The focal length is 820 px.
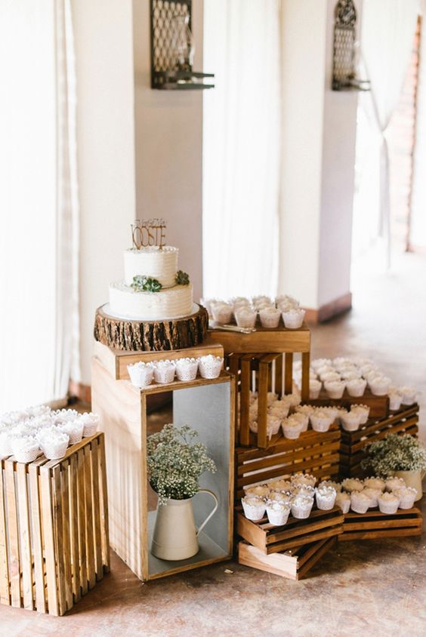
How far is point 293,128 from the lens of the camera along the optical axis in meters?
6.11

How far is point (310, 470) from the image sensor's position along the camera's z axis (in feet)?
11.4

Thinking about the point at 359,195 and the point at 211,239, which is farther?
the point at 359,195

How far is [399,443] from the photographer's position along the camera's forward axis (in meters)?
3.72

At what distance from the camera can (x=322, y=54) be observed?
19.4 feet

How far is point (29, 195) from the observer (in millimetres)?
4094

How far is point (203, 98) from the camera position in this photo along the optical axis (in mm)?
5102

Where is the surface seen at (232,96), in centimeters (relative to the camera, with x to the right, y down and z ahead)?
(13, -148, 543)

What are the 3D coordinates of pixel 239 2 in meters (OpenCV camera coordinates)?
(0.17, -2.06, 5.31)

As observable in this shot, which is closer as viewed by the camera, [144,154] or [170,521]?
[170,521]

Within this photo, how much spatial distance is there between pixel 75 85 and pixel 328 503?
8.13ft

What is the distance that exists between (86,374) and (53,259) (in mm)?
715

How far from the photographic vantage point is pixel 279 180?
625 cm

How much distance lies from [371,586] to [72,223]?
2450mm

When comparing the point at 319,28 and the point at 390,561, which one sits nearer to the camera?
the point at 390,561

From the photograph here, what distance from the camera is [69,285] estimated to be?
4.43 meters

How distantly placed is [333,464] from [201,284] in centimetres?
159

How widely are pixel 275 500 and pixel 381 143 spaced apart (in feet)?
17.1

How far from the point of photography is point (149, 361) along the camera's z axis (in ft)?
9.45

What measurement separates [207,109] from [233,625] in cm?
349

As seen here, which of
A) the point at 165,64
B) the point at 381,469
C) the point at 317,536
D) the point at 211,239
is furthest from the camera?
the point at 211,239

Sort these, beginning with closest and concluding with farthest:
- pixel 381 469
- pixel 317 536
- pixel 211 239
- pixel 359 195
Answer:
pixel 317 536 → pixel 381 469 → pixel 211 239 → pixel 359 195

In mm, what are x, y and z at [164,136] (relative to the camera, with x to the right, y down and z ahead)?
(-257, -964, 4309)
